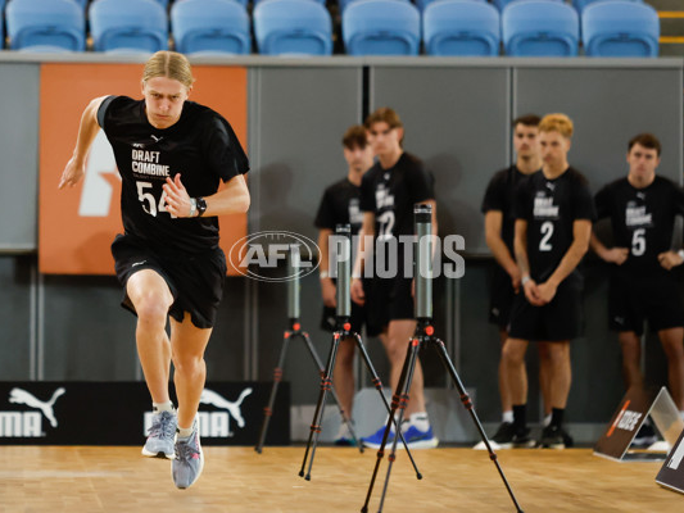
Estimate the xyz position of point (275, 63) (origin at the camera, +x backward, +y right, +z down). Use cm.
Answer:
(-1719, -55, -160)

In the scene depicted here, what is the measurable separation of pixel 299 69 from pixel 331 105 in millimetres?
400

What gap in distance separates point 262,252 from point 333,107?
52.8 inches

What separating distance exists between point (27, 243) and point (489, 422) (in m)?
4.16

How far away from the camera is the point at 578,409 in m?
17.7

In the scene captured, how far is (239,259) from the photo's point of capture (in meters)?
17.2

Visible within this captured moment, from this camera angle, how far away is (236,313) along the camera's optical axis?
17.6 metres

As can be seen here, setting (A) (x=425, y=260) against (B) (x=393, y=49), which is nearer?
(A) (x=425, y=260)

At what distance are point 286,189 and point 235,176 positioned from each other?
7.52m

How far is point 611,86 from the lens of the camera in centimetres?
1738

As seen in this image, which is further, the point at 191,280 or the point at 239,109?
the point at 239,109

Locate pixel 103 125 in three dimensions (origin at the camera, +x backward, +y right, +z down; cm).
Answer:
(-989, -114, -63)

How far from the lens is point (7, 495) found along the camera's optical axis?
1017 centimetres

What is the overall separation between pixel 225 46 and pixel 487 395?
383 centimetres

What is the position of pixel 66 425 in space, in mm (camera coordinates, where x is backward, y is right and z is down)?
(-15140, -2011, 1230)

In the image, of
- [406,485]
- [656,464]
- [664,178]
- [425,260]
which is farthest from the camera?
[664,178]

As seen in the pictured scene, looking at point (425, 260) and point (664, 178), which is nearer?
point (425, 260)

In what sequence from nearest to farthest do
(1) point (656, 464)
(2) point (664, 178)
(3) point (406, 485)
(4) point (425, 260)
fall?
(4) point (425, 260) < (3) point (406, 485) < (1) point (656, 464) < (2) point (664, 178)

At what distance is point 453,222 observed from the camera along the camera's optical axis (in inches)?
675

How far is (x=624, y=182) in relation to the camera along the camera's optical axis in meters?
16.6

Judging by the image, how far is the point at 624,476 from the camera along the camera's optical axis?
40.5 ft

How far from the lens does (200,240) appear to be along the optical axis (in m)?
9.96

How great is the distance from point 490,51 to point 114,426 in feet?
17.7
